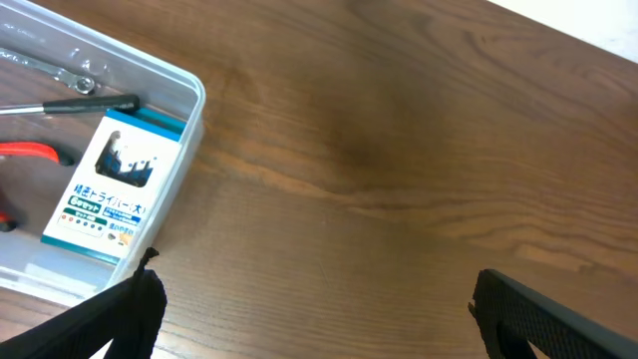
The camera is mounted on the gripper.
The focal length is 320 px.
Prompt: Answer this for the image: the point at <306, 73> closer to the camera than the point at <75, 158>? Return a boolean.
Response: False

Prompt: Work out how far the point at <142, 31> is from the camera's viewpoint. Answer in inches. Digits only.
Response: 13.8

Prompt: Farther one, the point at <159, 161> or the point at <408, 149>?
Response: point at <408, 149>

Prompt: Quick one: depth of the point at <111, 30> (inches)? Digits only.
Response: 13.5

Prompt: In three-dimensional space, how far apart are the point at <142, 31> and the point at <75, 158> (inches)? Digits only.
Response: 6.0

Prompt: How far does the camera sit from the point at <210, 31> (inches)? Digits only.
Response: 14.5

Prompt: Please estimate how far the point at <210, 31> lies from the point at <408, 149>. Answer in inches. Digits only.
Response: 10.6

